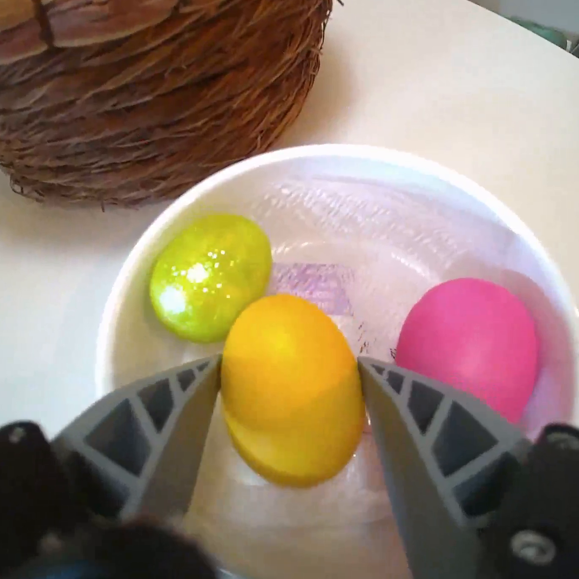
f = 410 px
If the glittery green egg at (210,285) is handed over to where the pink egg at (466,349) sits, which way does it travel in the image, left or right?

right

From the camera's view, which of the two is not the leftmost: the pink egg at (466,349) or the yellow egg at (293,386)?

the pink egg

